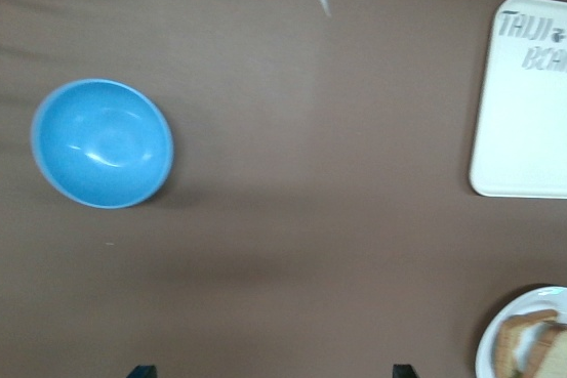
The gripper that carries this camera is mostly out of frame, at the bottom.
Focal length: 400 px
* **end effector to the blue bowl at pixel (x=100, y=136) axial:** 29.4 cm
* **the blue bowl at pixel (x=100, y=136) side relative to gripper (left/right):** left
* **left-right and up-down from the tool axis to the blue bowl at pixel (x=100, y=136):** left by 21.7 cm, then up by 13.4 cm
